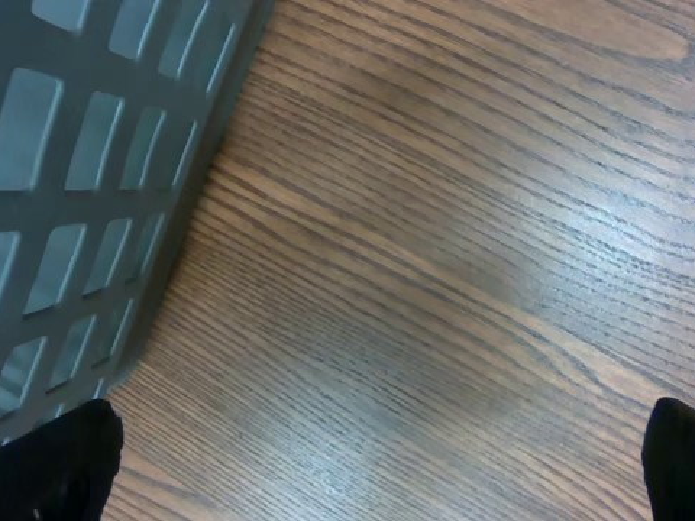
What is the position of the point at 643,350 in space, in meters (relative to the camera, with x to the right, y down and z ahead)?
(0.124, 0.038, 0.189)

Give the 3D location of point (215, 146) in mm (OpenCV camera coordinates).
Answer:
(-60, -52, 218)

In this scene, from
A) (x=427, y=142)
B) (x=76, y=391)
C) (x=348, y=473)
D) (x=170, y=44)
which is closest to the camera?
(x=170, y=44)

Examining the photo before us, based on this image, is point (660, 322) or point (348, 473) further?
point (348, 473)

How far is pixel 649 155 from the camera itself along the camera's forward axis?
0.596 feet

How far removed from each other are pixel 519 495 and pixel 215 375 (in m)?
0.154

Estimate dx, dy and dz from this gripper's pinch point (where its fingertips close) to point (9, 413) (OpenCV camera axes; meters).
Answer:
(-0.103, 0.011, 0.047)

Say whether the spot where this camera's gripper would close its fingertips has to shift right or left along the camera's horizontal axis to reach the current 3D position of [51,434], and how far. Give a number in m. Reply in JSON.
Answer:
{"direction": "left", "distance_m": 0.055}

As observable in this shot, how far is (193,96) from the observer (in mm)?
165

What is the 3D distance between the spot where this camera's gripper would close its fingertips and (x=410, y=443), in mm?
134

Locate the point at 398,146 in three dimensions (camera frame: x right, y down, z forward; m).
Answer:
(0.023, -0.049, 0.204)

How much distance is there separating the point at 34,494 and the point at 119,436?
24 mm

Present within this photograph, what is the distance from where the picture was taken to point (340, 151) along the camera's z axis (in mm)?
210

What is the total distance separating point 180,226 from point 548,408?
0.599 ft

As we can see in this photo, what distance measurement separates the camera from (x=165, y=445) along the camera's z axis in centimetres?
24.6

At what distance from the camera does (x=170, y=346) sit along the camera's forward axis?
24.0 cm

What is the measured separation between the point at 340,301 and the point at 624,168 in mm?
132

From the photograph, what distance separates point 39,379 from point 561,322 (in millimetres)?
193

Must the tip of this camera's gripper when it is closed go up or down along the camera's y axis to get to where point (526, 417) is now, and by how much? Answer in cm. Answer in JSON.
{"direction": "down", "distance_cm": 3.5}

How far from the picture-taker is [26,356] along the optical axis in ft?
0.463

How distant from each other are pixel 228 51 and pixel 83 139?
2.83 inches

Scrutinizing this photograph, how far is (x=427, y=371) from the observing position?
0.211 m

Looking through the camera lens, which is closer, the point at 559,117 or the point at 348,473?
the point at 559,117

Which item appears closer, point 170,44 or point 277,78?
point 170,44

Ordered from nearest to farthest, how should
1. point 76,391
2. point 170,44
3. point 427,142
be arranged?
1. point 170,44
2. point 76,391
3. point 427,142

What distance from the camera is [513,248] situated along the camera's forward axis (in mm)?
197

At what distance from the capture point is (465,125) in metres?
0.197
